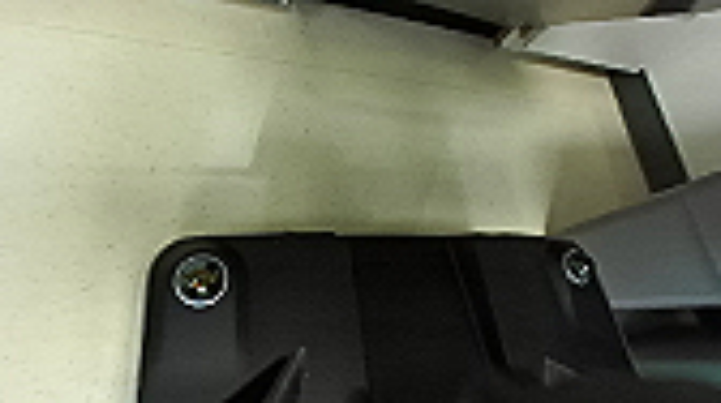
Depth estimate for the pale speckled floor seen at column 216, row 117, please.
0.810 m
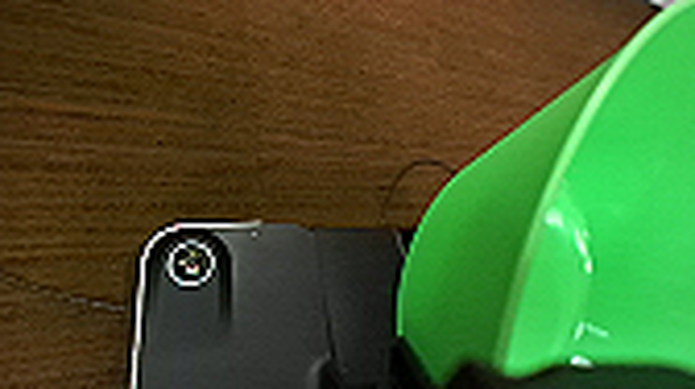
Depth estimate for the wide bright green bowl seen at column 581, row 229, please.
0.176 m
